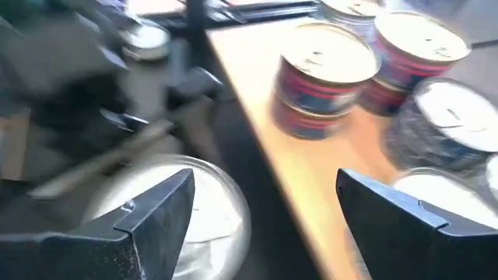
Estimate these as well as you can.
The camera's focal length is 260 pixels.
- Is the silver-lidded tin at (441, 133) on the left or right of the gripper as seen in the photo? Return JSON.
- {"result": "right"}
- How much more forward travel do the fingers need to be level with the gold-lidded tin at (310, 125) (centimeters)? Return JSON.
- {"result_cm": 13.9}
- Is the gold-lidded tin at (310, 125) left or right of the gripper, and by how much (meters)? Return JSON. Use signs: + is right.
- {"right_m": 0.049}
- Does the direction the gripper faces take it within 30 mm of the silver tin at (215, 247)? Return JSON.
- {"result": false}
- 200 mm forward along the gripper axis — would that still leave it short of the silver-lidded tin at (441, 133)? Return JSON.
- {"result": false}
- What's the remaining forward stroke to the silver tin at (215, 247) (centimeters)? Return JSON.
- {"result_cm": 1.3}
